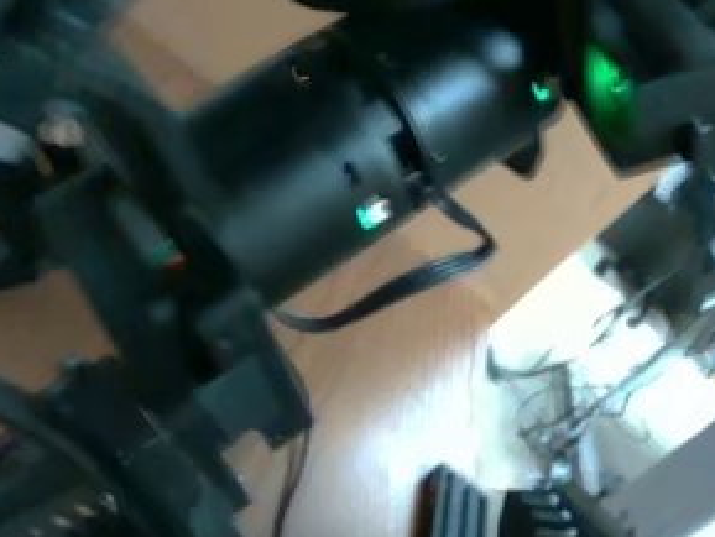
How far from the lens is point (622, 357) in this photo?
296.7 centimetres

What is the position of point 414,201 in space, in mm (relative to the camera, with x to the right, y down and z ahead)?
(15, -17, 207)

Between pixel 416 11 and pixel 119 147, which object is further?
pixel 416 11

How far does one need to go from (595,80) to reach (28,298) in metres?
0.50

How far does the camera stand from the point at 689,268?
302.8 cm

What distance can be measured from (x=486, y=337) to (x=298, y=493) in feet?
1.45

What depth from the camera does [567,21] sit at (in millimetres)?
198

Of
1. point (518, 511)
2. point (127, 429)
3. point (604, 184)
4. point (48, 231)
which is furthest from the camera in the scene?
point (604, 184)

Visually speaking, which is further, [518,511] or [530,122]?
[530,122]

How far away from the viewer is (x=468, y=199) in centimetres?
100.5

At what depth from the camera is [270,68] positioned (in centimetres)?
20.6

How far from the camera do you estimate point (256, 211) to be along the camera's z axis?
19.0 centimetres

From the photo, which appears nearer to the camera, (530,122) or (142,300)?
(142,300)

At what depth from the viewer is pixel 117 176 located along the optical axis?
181 mm

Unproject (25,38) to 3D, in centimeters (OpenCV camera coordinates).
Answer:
(-6.3, -4.4, 15.0)

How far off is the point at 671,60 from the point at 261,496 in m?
0.50

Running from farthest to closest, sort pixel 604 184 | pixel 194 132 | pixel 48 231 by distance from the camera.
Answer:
pixel 604 184, pixel 194 132, pixel 48 231

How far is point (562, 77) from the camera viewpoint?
212 mm

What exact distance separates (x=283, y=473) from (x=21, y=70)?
1.726 feet

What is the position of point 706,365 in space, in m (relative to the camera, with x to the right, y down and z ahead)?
(1.292, 0.356, 2.984)

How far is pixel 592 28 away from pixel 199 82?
82.8cm

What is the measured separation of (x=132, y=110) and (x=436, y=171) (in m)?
0.08

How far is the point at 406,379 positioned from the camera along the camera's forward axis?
83.8 centimetres
